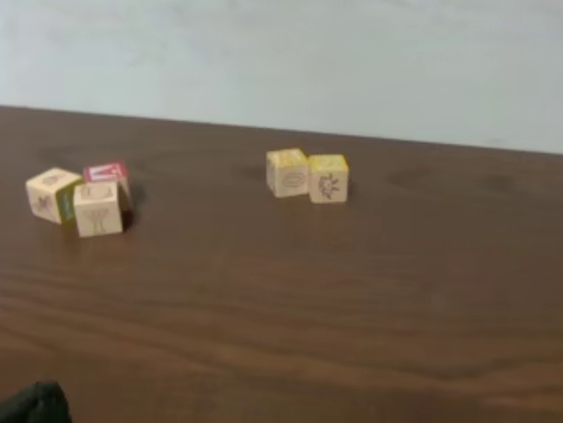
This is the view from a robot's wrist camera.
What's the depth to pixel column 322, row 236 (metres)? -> 0.442 metres
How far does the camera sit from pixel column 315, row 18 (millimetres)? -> 550 millimetres
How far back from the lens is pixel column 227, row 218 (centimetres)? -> 46.6 centimetres
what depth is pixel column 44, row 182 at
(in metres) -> 0.453 metres
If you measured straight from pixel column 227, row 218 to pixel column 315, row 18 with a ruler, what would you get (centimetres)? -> 21.7 centimetres
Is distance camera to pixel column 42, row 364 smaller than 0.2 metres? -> no
